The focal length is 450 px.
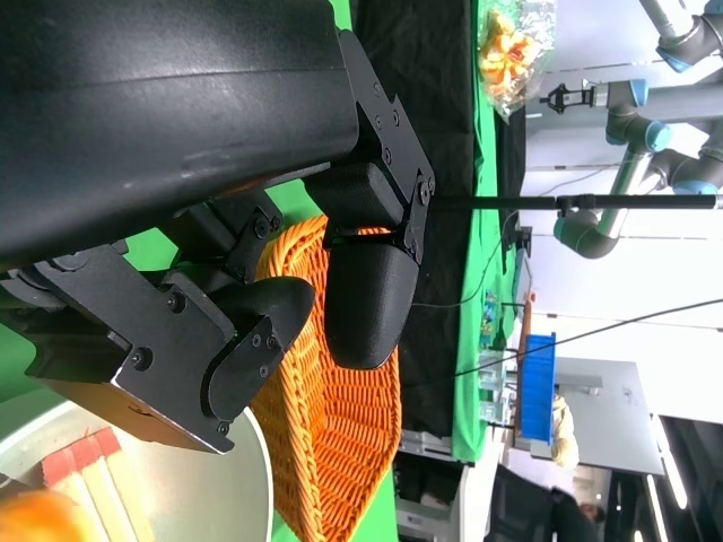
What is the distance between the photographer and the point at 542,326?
85.82 inches

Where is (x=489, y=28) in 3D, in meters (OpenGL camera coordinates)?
(0.219, 0.444, -0.798)

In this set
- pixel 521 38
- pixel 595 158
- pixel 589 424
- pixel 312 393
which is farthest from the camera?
pixel 595 158

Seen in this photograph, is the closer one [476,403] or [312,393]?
[312,393]

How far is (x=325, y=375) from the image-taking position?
1.654 ft

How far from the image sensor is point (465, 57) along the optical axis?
2.559ft

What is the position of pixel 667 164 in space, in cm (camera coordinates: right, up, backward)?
(99.8, 36.3, -146.8)

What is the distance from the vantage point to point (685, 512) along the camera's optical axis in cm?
429.7

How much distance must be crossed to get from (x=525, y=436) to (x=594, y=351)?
1.23 m

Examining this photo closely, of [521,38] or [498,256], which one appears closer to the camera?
[521,38]

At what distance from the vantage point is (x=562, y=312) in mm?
2114

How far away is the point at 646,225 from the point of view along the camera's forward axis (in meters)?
1.87

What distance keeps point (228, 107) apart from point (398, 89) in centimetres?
83.4

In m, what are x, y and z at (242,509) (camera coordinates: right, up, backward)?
(-0.079, -0.147, -0.271)

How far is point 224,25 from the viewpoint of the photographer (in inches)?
2.63

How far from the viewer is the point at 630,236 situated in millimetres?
1903

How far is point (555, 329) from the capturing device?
216.2 centimetres

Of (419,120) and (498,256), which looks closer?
(419,120)

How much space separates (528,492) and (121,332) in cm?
236.2

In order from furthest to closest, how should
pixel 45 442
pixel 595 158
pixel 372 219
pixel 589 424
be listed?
1. pixel 595 158
2. pixel 589 424
3. pixel 45 442
4. pixel 372 219

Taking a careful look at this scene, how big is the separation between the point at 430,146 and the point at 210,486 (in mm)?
728

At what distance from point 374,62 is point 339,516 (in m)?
0.74

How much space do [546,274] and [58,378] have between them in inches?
86.11
